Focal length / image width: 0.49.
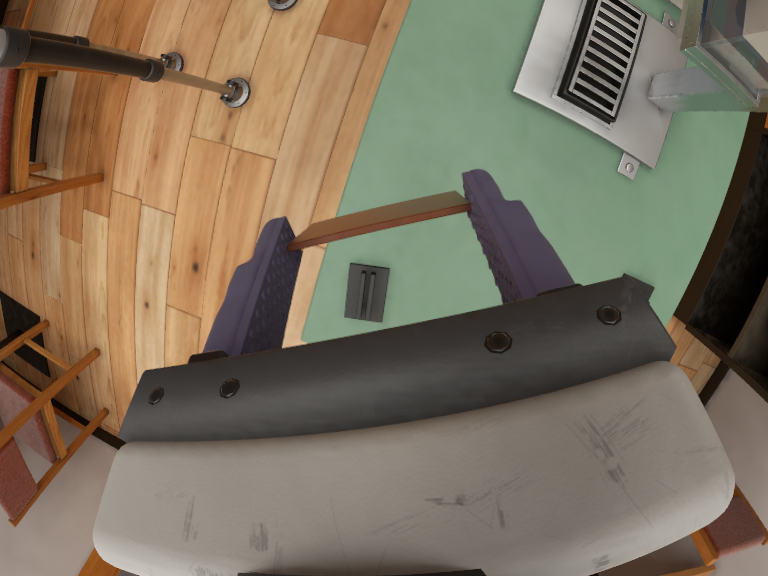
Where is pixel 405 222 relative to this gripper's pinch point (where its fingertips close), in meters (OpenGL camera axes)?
(0.011, -0.006, 0.015)

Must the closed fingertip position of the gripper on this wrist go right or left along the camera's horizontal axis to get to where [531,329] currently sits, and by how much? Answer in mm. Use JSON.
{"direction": "right", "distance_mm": 28}

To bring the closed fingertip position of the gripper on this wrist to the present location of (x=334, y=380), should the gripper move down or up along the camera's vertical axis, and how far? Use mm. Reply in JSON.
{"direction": "down", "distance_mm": 46}

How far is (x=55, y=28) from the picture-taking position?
33.35 inches

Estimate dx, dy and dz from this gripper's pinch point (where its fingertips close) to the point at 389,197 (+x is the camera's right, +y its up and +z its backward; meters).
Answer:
(0.008, 0.054, -0.194)

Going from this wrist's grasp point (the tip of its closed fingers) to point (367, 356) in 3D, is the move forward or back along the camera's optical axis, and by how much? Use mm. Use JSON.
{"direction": "back", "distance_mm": 85}

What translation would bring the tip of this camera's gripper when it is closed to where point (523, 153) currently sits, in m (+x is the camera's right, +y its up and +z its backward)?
(0.134, 0.096, -0.170)

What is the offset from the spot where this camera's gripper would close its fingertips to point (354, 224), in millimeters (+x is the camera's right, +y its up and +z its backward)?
(-9, -5, 4)

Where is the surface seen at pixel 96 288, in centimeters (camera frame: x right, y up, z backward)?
(-121.9, -0.2, -126.5)

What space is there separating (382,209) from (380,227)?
3.2 centimetres

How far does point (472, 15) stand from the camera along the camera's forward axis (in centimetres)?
27.4

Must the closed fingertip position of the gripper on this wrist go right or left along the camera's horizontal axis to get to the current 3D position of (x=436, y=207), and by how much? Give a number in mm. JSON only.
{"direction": "right", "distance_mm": 22}

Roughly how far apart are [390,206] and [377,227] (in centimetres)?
3.6

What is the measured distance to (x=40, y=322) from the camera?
131.4 cm

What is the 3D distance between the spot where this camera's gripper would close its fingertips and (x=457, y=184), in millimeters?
209

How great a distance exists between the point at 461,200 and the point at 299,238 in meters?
0.07

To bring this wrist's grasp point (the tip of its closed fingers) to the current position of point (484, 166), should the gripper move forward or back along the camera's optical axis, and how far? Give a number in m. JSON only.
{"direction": "forward", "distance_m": 0.177}

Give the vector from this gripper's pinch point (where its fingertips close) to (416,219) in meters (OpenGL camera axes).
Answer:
(0.014, -0.005, 0.015)

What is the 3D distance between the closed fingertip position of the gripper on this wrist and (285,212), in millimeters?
1036

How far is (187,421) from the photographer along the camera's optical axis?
0.06 metres
